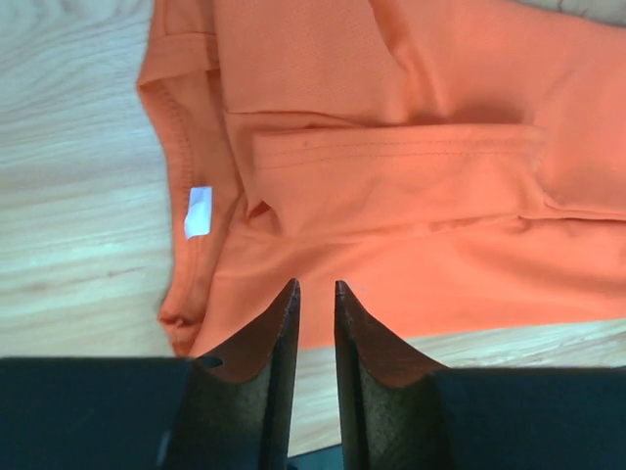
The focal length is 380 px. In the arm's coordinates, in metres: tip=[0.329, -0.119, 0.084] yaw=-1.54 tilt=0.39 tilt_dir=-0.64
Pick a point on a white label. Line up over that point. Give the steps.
White label: pixel (201, 196)
Going straight down, the gripper lands at: (293, 229)
Offset right in the picture ≈ -0.043 m
Offset up in the picture ≈ 0.013 m
Picture right, in the arm's axes = (cos(yaw), sin(yaw)) = (cos(-1.54), sin(-1.54)) = (0.031, -1.000)
Picture up, in the arm's axes = (-sin(yaw), cos(yaw)) = (1.000, 0.031)
Move = offset right × picture right + offset up × picture up = -0.043 × (0.031, -1.000) + 0.013 × (1.000, 0.031) = (0.012, 0.043) m
New position = tip + move = (0.329, -0.119) + (0.012, 0.043) = (0.341, -0.076) m
Distance to move = √(0.012² + 0.043²) = 0.045 m
Lined up before moving (within 0.02 m)? 0.045 ≥ 0.02, so no
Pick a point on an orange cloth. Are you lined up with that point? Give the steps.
Orange cloth: pixel (423, 152)
Going straight down, the gripper lands at: (293, 229)
Offset right in the picture ≈ 0.063 m
Offset up in the picture ≈ 0.034 m
Picture right, in the arm's axes = (cos(yaw), sin(yaw)) = (cos(-1.54), sin(-1.54)) = (0.031, -1.000)
Picture up, in the arm's axes = (-sin(yaw), cos(yaw)) = (1.000, 0.031)
Move = offset right × picture right + offset up × picture up = 0.063 × (0.031, -1.000) + 0.034 × (1.000, 0.031) = (0.036, -0.062) m
New position = tip + move = (0.329, -0.119) + (0.036, -0.062) = (0.365, -0.181) m
Distance to move = √(0.036² + (-0.062)²) = 0.072 m
Lined up (within 0.02 m)? 0.072 ≥ 0.02, so no
